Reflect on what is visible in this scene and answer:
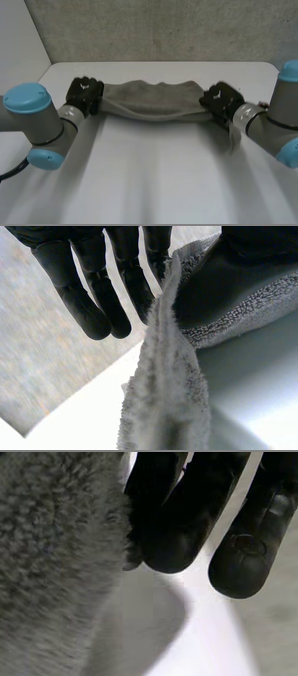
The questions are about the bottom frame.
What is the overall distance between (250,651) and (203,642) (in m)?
0.161

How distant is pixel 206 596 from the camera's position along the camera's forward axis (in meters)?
0.571

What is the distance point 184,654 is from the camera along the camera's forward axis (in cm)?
42.9

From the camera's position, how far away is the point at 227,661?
526 millimetres

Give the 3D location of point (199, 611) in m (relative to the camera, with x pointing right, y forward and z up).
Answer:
(0.068, 0.524, -0.066)

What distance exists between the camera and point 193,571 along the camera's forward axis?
0.571 meters

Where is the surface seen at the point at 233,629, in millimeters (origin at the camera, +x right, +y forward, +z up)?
(134, 609, -104)

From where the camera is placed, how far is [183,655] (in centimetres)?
42.5

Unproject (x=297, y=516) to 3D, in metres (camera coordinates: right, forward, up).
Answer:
(0.223, 0.599, 0.071)

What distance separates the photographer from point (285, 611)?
0.591m

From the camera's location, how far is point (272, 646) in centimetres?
59.5

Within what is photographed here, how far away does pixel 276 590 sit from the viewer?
60.2 cm

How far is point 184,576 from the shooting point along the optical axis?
53.4cm
